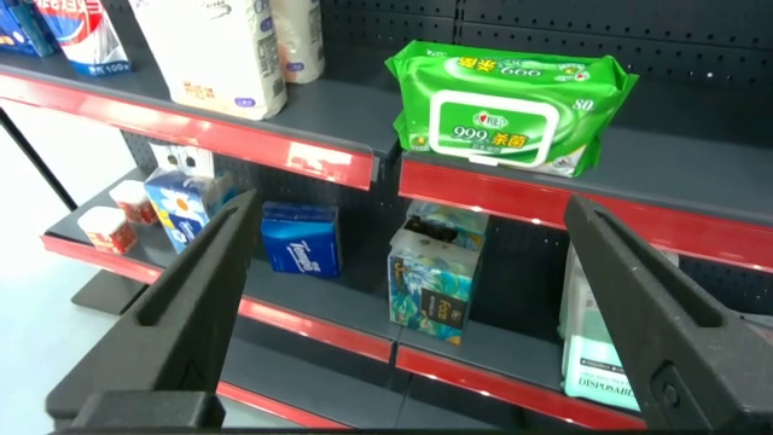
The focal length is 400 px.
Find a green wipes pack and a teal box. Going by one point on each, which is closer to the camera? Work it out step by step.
Green wipes pack: pixel (505, 108), depth: about 35.4 cm
Teal box: pixel (433, 266), depth: about 58.6 cm
Compare the depths: 35.4 < 58.6
Closer: green wipes pack
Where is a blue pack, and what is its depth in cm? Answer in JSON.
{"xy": [22, 30], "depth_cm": 59.6}
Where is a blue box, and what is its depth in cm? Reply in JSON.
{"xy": [298, 227], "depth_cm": 72.9}
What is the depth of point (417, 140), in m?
0.415
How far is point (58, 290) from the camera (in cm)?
175.3
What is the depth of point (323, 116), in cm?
47.9
